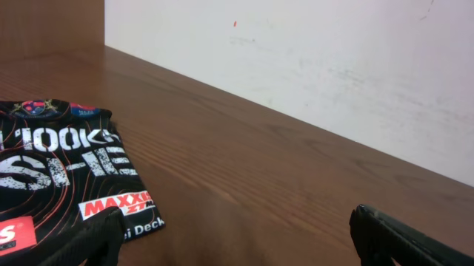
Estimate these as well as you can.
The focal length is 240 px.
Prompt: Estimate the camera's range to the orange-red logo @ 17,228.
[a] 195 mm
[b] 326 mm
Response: [a] 195 mm

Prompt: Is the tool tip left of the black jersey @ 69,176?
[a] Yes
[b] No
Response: [b] No

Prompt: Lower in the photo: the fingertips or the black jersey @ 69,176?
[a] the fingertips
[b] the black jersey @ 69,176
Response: [a] the fingertips

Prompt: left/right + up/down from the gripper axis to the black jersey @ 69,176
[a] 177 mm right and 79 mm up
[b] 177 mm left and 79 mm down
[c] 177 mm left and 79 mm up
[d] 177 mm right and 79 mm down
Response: [b] 177 mm left and 79 mm down

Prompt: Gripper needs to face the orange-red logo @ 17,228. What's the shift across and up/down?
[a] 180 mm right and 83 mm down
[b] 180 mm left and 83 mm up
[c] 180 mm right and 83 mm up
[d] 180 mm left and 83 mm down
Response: [d] 180 mm left and 83 mm down

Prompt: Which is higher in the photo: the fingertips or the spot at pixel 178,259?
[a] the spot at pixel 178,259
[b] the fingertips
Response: [b] the fingertips

